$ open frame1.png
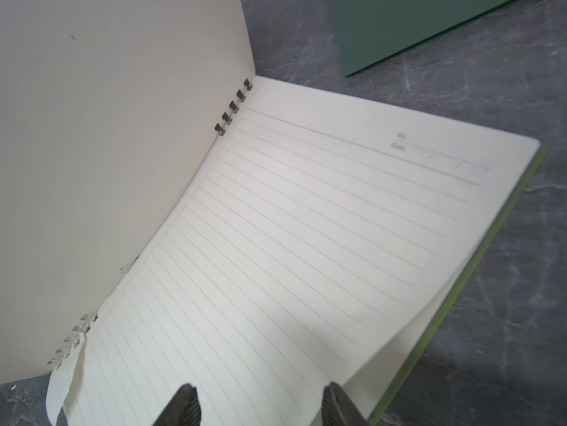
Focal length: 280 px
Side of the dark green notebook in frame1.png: right.
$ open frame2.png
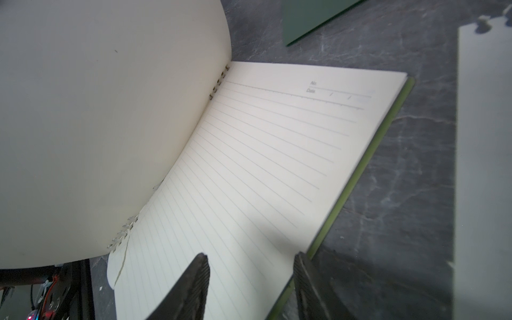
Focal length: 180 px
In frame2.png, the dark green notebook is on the right.
